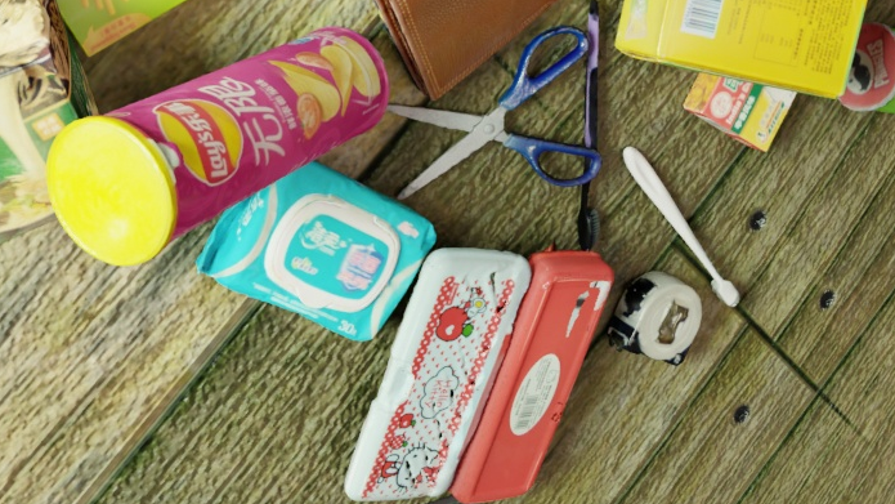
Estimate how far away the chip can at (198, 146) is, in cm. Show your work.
Edges: (53, 211), (388, 88)
Actual size across the view ≈ 18.9 cm
Apparent size = √((388 - 53)² + (211 - 88)²) = 357 px
Focal length ≈ 1180 px
Depth = focal length × actual size / apparent size = 1180 × 18.9 / 357 = 62.5 cm
